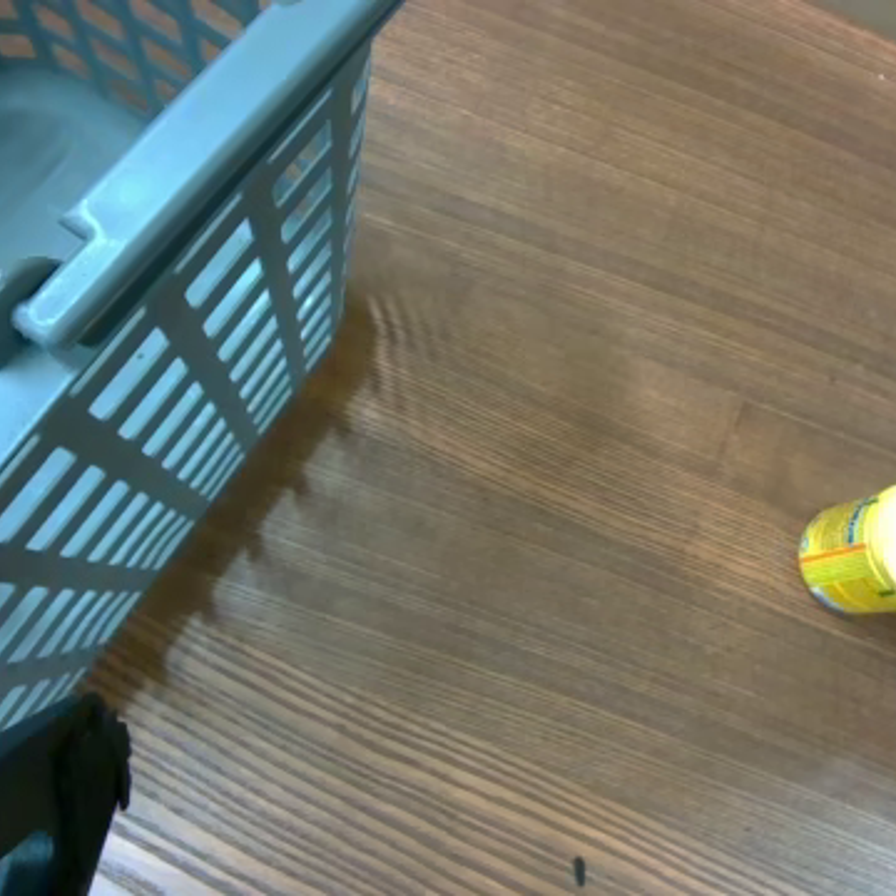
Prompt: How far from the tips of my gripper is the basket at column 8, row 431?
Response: 10 centimetres

